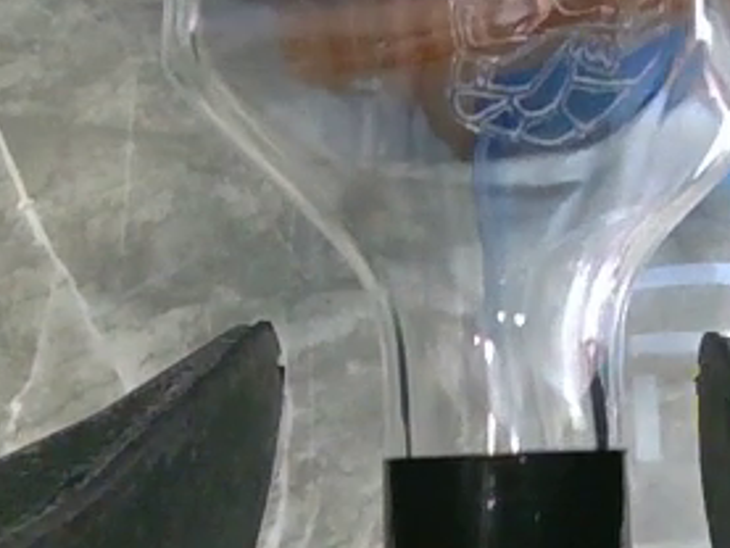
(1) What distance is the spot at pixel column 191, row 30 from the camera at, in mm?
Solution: Approximately 131 mm.
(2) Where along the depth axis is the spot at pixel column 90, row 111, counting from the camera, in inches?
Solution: It's roughly 10.8 in from the lens.
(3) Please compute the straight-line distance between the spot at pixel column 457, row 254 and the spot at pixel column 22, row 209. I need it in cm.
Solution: Roughly 16.4 cm in a straight line.
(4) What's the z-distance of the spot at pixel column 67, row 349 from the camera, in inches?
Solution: The spot at pixel column 67, row 349 sits about 10.4 in away.
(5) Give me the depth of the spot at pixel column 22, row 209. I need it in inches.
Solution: It's 10.5 in away.
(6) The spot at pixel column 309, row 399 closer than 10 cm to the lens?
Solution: no
